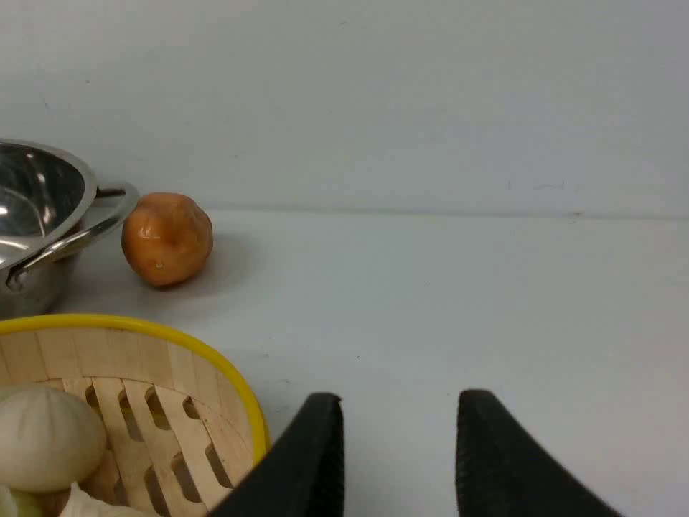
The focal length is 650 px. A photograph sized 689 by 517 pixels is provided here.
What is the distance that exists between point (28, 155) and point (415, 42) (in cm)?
31.4

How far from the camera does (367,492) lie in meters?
0.324

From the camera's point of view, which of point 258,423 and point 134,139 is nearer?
point 258,423

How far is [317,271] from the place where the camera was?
50.7 cm

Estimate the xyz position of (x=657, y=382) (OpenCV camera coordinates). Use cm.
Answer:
(19.3, 7.7, 39.3)

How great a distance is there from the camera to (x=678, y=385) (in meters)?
0.390

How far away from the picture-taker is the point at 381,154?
569 mm

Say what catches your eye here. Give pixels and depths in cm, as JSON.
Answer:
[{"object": "steamer", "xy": [122, 360], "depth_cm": 35.7}]

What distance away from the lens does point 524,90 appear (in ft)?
1.753

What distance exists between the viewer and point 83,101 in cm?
56.0

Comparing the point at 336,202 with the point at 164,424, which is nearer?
the point at 164,424

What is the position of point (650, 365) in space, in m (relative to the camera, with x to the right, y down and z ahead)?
(0.196, 0.068, 0.407)

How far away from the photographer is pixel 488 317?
454 millimetres

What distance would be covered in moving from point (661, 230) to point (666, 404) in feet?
0.781

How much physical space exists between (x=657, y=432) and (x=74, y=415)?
0.993 ft

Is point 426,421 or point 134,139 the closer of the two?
point 426,421

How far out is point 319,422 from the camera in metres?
0.101

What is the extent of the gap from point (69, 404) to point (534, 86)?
0.419 meters
